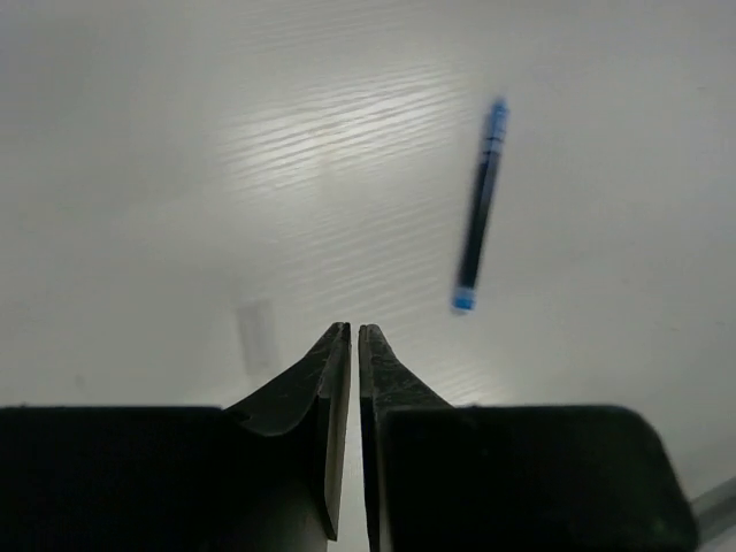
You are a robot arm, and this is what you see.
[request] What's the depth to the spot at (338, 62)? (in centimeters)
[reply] 22.7 cm
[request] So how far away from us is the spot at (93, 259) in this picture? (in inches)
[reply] 7.8 in
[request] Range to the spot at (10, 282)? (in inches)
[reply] 7.5 in
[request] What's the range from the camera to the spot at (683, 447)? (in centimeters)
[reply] 26.9 cm
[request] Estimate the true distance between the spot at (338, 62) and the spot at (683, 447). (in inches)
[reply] 11.7 in
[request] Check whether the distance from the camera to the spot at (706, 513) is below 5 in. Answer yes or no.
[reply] no
